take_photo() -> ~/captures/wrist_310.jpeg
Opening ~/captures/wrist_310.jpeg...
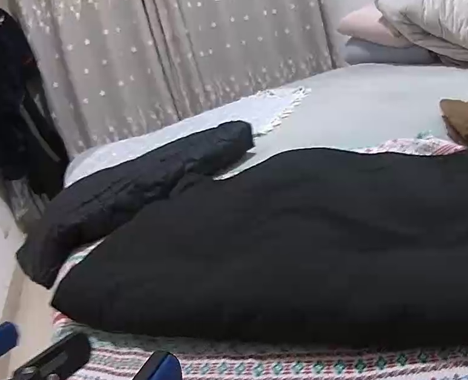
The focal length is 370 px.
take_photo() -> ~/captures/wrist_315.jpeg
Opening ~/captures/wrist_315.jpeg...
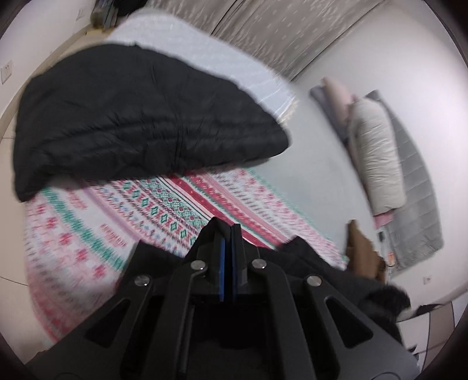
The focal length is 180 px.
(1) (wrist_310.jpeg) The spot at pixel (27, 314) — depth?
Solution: It's 146.2 cm away.
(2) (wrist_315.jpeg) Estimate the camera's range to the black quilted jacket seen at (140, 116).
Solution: It's about 18.2 cm away.
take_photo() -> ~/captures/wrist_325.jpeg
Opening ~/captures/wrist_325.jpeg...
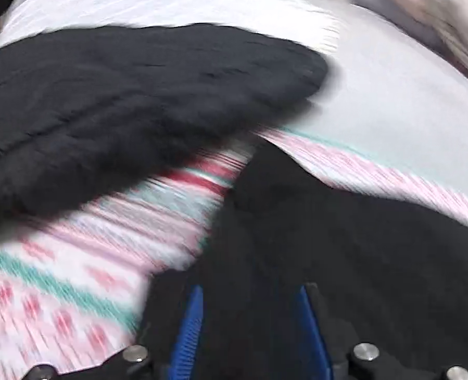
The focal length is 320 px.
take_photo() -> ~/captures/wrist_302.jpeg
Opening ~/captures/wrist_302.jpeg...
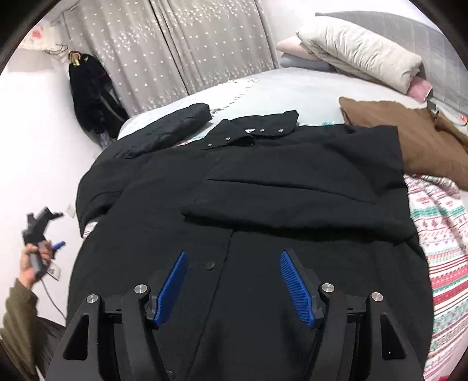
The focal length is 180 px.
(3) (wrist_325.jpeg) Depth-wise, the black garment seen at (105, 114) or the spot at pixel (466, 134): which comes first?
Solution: Closer: the black garment seen at (105, 114)
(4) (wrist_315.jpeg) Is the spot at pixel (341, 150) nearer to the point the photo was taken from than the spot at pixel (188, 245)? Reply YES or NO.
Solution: NO
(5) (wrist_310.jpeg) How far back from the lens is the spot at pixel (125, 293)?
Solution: The camera is 38.1 cm from the spot at pixel (125, 293).
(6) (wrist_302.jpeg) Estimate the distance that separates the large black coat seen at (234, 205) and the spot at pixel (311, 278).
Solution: Around 18.3 cm, point to point.
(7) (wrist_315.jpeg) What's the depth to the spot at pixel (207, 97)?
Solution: Somewhere near 25.8 cm.
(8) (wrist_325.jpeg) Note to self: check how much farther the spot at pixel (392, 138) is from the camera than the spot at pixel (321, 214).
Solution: By about 21.0 cm.
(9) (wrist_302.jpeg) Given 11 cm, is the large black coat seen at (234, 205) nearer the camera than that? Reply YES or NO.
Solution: NO
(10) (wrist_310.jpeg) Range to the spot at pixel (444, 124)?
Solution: About 74.0 cm from the camera.
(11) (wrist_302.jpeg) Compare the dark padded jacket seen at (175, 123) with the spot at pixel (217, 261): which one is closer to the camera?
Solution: The spot at pixel (217, 261) is closest.
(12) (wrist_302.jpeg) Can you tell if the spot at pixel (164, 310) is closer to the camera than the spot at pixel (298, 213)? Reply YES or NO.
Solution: YES
